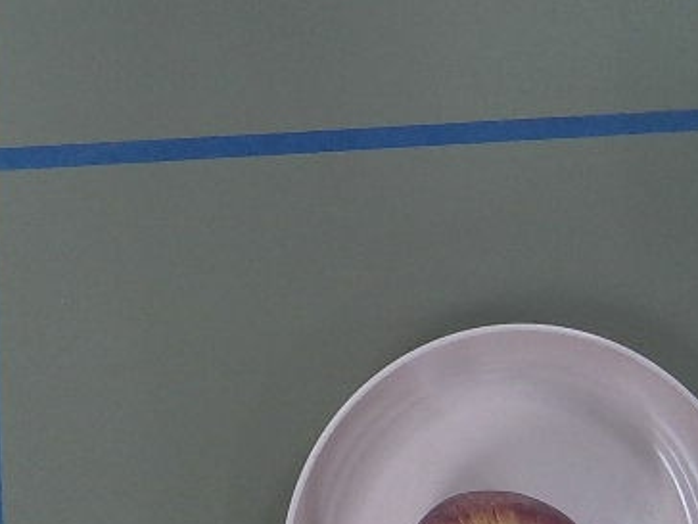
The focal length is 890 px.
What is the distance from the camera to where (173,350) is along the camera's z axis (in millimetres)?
390

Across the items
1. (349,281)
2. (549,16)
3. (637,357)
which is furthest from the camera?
(549,16)

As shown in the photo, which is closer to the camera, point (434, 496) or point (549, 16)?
point (434, 496)

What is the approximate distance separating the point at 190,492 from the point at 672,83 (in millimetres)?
289

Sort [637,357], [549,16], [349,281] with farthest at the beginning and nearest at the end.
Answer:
[549,16], [349,281], [637,357]

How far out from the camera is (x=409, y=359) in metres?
0.368

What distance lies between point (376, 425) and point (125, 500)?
0.113 m

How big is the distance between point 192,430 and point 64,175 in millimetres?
127

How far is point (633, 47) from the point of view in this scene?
0.425 metres

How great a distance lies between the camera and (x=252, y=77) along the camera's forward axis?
1.355ft

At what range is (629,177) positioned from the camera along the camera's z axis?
41.4 cm

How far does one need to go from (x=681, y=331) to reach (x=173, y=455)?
0.235 meters

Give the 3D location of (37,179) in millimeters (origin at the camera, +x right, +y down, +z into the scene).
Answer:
(-139, -36, 400)

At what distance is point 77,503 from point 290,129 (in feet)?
0.622

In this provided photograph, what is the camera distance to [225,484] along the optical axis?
38.1cm

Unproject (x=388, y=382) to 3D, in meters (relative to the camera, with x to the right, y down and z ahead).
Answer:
(0.016, 0.050, 0.369)

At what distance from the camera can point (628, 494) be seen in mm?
385

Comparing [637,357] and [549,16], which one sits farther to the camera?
[549,16]

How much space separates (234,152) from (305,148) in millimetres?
32

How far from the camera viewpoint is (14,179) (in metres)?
0.399

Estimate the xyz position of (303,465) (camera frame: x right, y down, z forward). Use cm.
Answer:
(-2.0, 8.9, 38.4)

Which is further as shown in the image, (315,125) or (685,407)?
(315,125)

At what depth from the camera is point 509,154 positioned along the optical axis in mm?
413
